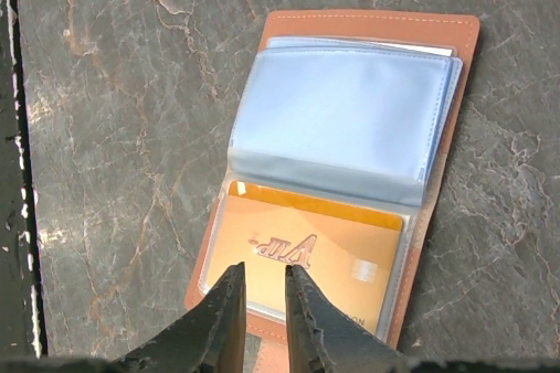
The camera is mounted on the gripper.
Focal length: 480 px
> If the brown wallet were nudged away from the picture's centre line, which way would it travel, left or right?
Right
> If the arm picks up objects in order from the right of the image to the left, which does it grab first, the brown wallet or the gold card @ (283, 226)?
The brown wallet
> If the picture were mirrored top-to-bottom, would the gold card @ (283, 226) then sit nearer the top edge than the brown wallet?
Yes
